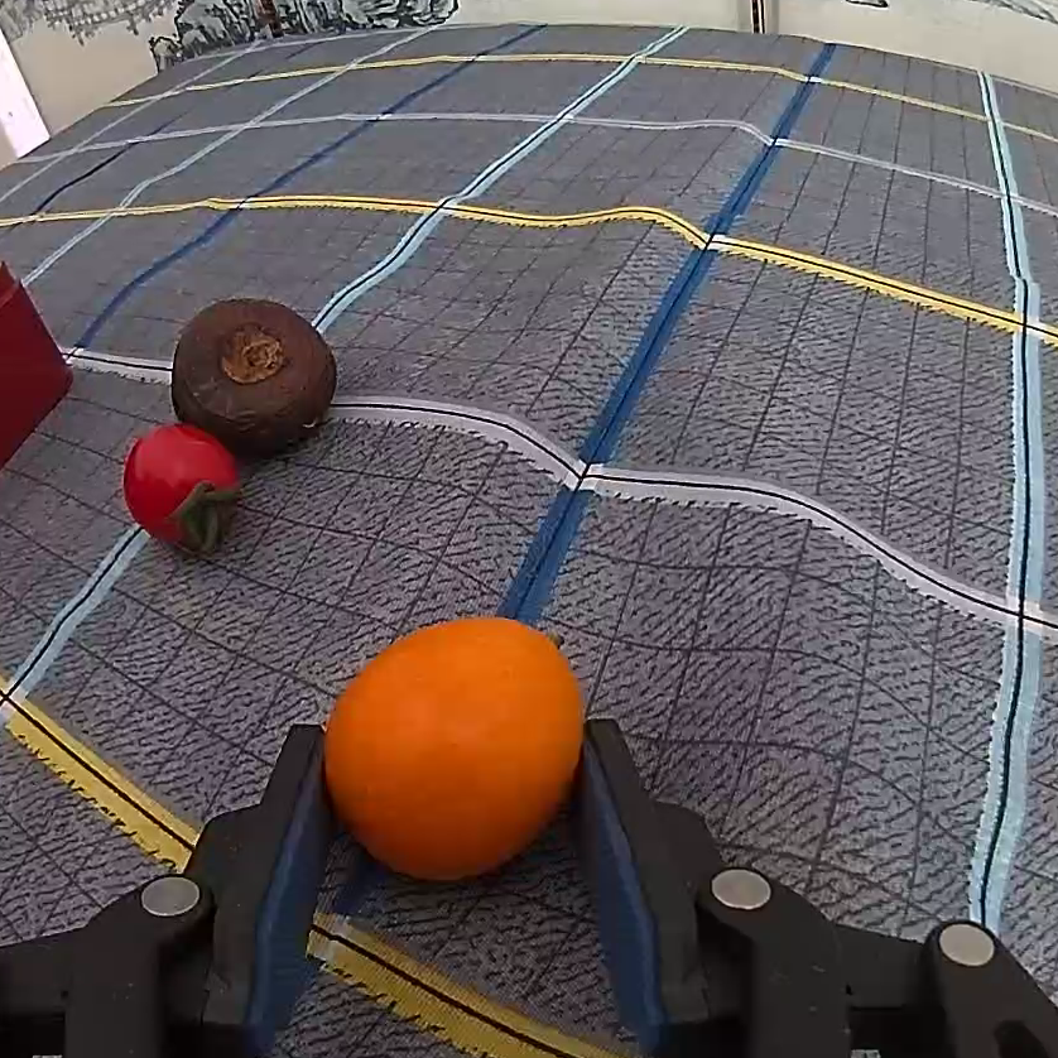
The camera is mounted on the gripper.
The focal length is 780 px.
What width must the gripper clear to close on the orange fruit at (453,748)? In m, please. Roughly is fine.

0.04

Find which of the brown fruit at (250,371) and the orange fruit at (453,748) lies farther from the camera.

brown fruit

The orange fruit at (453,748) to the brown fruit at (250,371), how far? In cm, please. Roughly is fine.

12

